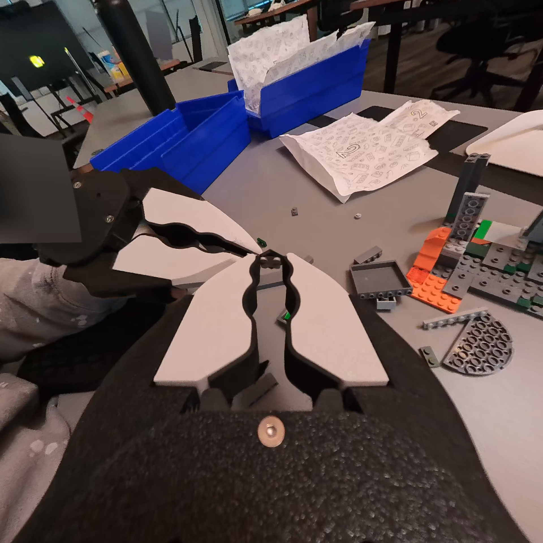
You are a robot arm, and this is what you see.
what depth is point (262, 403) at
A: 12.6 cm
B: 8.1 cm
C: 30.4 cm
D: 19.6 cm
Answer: D
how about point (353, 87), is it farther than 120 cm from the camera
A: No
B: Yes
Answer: A
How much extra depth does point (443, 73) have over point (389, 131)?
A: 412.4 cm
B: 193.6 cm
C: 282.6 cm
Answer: B
